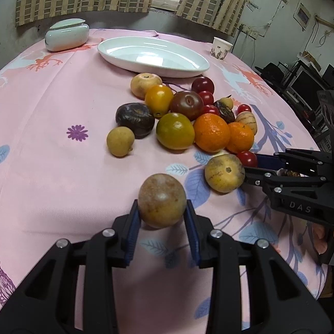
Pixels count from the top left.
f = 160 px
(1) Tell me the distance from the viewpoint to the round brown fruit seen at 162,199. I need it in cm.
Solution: approximately 10 cm
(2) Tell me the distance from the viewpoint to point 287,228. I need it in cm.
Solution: approximately 16 cm
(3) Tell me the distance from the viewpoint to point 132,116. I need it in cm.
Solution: approximately 15 cm
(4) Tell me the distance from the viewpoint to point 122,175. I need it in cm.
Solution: approximately 14 cm
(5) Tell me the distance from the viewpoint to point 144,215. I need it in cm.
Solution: approximately 10 cm
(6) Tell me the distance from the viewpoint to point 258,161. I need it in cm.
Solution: approximately 17 cm
